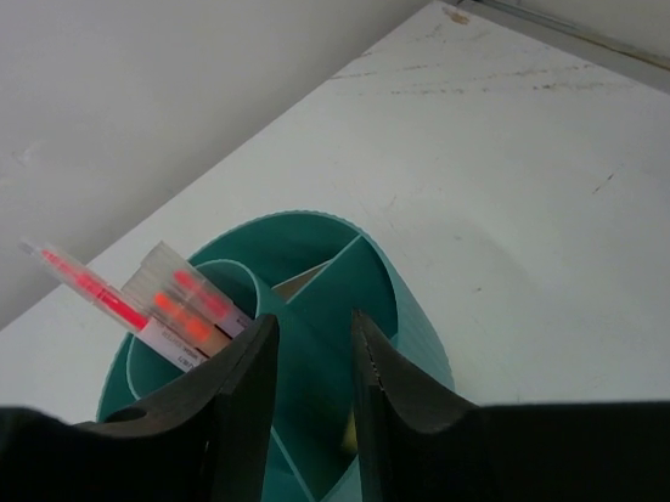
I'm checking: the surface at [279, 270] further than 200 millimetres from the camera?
Yep
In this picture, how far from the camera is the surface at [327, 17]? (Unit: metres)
Approximately 0.481 metres.
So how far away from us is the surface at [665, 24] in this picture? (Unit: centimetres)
Its depth is about 30.0 centimetres.
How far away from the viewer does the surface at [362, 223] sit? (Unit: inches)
Roughly 13.4 inches.
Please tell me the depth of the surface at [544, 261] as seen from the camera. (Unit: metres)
Its depth is about 0.257 metres.
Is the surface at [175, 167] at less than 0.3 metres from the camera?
Nope
